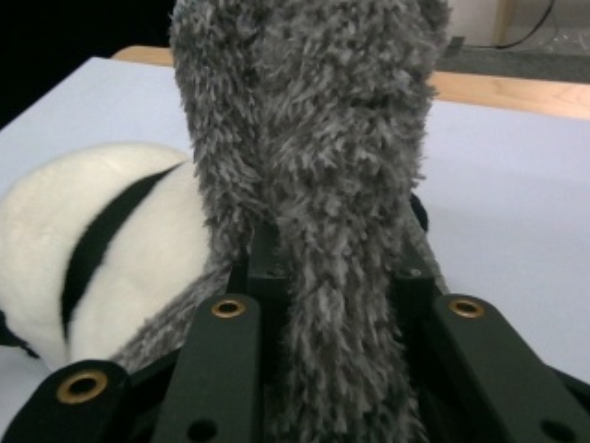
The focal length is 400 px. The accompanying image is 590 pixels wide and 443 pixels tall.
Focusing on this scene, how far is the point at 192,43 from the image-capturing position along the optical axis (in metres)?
0.10

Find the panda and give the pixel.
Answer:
[39,250]

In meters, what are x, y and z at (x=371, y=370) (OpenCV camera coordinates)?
(0.014, 0.026, 0.071)

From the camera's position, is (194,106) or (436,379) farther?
(194,106)

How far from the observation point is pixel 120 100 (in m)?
0.47

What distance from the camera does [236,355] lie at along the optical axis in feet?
0.20

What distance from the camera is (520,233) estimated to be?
24.6 cm

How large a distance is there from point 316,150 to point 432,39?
0.03 meters

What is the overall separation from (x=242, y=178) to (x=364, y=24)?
0.138 feet

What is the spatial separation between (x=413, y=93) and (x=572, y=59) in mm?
1554

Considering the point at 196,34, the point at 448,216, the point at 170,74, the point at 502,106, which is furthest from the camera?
the point at 170,74

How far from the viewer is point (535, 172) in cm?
27.0

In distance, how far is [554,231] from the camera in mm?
241

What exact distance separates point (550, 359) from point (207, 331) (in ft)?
0.67

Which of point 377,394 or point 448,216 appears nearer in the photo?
point 377,394

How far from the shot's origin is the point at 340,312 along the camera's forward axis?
0.07 meters

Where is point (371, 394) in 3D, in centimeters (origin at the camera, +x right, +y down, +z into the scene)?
(1.4, 3.1, 7.1)

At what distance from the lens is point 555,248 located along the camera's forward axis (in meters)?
0.23
